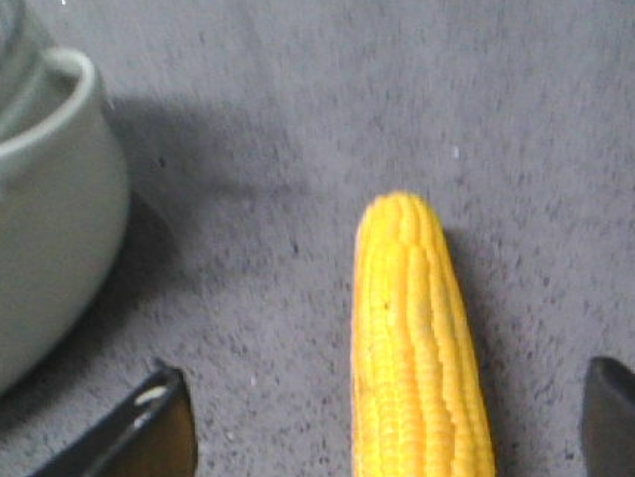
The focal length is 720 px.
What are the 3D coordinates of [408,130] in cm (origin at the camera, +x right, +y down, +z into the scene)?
(5.4, -6.4, 42.4)

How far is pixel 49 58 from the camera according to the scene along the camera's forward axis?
322 millimetres

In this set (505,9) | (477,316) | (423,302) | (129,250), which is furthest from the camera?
(505,9)

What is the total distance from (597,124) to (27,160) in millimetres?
288

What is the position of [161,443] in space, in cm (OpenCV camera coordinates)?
(-2.1, 2.8, 10.3)

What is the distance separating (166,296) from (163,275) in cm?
1.5

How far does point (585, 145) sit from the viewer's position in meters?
0.382

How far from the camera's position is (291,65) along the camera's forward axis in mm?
499

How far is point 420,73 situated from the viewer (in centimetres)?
46.0

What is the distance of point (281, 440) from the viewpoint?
30.9cm

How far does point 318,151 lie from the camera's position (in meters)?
0.431

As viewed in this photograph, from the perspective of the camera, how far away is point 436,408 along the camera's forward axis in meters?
0.248

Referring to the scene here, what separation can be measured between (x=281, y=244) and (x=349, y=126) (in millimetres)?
97

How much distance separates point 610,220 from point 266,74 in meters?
0.257

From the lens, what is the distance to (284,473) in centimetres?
29.9

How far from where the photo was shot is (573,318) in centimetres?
31.3

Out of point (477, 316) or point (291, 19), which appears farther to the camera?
point (291, 19)

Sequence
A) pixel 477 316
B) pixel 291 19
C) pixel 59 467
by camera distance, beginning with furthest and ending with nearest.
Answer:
pixel 291 19 > pixel 477 316 > pixel 59 467

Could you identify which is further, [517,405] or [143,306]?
[143,306]

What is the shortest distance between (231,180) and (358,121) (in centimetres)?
8.5

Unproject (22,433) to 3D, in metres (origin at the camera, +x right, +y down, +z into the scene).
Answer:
(-0.131, 0.087, 0.341)

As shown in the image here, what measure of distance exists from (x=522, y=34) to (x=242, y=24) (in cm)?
21.1

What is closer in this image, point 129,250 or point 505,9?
point 129,250
